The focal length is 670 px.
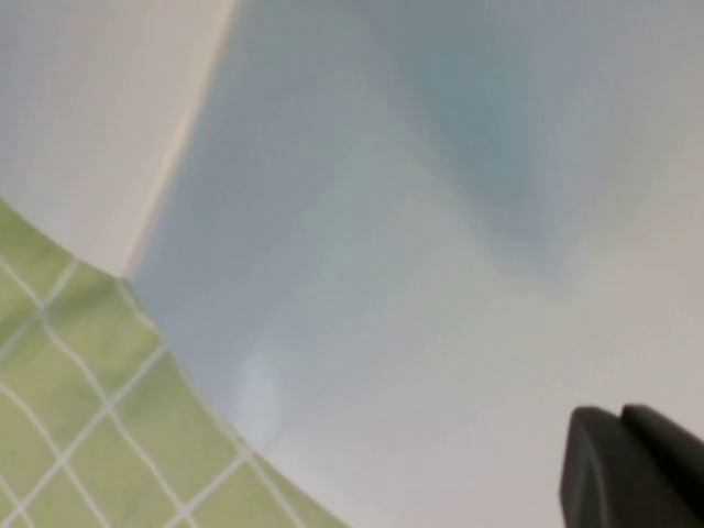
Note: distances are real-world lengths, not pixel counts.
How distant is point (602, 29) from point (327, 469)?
5.14 inches

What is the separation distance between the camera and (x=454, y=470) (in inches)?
6.64

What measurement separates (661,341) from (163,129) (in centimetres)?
14.5

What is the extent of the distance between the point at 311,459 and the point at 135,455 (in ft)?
0.244

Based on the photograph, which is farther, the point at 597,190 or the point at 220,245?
the point at 220,245

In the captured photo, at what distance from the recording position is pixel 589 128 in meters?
0.142

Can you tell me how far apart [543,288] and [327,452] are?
3.07 inches

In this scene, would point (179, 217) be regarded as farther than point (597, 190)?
Yes

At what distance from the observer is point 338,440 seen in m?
0.187

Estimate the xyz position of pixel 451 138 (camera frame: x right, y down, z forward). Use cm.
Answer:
(2.4, -3.4, 16.1)

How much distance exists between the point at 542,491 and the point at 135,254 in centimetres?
13.9

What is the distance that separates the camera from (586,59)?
139mm

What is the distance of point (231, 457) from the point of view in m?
0.211

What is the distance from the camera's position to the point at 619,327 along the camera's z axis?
147mm

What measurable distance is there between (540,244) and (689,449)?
0.208 ft

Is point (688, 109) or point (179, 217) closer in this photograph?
point (688, 109)

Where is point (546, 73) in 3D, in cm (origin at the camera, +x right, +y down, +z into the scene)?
(4.2, -4.5, 14.5)

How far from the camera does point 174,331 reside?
0.696 feet

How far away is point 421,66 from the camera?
159 millimetres

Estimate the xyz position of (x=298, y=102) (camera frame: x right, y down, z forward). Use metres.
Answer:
(-0.013, -0.046, 0.175)

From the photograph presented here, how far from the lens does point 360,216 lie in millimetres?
176
